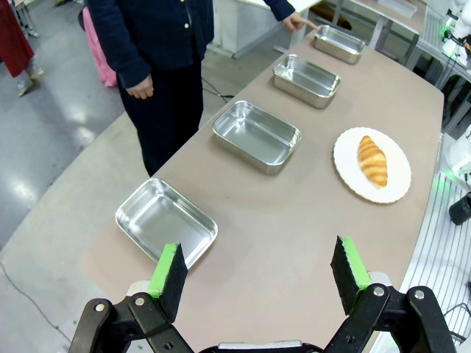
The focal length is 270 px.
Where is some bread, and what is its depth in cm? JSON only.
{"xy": [372, 158], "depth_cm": 59.0}
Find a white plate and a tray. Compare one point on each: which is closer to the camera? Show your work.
White plate: pixel (346, 148), depth: about 62.8 cm
Tray: pixel (157, 217), depth: about 52.8 cm
Compare the depths: 52.8 < 62.8
Answer: tray
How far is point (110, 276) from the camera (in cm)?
47.4
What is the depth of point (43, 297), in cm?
121.3
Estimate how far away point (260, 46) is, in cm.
233.1
